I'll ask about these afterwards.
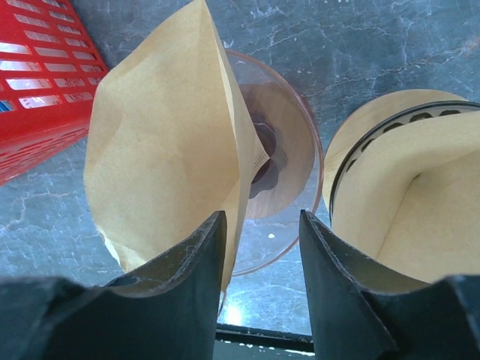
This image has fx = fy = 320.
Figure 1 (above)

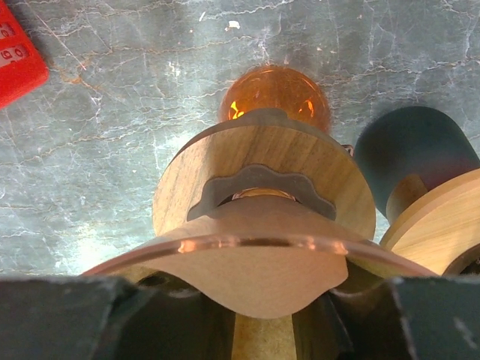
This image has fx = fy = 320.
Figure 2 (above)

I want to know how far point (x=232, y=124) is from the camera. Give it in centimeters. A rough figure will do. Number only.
13
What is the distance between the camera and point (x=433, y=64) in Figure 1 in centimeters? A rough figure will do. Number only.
31
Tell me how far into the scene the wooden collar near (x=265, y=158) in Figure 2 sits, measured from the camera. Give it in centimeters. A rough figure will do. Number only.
13
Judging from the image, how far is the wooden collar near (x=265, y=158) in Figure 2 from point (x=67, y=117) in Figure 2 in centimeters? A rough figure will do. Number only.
23
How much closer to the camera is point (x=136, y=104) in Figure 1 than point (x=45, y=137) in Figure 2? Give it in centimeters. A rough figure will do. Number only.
16
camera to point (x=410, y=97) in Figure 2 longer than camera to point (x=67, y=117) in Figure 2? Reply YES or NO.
NO
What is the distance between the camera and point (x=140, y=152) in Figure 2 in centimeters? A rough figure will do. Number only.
29
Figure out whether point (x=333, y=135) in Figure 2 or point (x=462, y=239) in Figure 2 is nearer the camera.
point (x=462, y=239) in Figure 2
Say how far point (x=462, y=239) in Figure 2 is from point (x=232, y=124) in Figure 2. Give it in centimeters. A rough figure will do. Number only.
11
